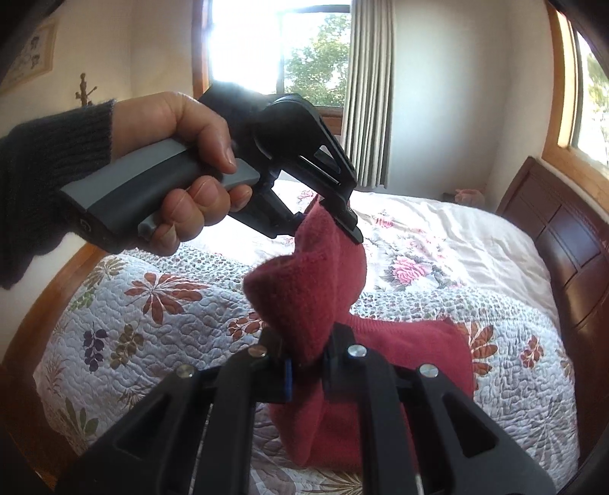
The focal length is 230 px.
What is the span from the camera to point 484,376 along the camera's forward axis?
10.86 inches

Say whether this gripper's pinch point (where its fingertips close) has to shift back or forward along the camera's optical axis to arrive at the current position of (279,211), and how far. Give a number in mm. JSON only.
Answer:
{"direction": "forward", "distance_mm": 68}

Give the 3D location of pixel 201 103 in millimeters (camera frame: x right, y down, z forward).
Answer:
(-61, -85, 107)

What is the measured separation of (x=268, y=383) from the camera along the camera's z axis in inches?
2.71

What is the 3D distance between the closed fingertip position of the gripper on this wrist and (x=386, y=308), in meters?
0.378

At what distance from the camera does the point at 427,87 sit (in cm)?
116.8

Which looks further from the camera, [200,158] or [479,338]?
[479,338]

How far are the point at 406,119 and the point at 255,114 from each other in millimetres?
1659

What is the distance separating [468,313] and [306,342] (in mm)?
434

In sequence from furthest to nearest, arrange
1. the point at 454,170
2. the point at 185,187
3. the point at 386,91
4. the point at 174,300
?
the point at 454,170 → the point at 386,91 → the point at 174,300 → the point at 185,187

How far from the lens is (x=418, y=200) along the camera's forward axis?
1094 mm

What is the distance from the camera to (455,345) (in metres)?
0.284

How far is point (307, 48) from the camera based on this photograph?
4.471 ft

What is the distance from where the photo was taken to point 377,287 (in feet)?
2.220

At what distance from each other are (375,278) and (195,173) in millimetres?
676

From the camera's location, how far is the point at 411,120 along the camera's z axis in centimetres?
134.5

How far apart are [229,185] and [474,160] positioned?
6.512 ft

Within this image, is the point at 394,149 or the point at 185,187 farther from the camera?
the point at 394,149

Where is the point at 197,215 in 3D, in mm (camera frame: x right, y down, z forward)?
(-52, -16, 102)

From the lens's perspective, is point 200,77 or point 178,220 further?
point 200,77

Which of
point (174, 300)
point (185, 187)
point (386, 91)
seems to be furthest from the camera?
point (386, 91)

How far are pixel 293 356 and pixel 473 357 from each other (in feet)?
1.322

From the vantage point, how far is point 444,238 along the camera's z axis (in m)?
0.843

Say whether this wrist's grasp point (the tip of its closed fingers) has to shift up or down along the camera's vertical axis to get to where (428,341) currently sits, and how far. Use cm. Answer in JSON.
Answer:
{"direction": "down", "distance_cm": 10.1}

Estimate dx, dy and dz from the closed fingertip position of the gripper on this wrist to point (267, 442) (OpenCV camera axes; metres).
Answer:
(-0.048, 0.197, 0.079)

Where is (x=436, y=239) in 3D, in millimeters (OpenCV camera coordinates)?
(527, -41, 838)

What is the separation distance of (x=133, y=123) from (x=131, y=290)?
404 millimetres
